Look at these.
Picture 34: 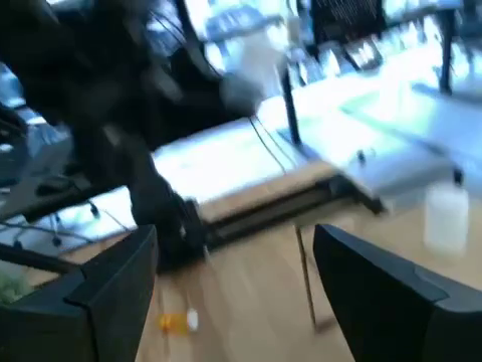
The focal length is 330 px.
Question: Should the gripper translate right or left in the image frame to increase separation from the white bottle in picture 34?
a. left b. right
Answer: a

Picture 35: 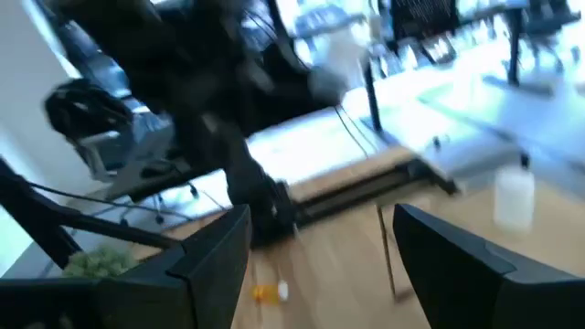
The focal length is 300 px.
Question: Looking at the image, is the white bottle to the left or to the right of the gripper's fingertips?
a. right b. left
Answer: a

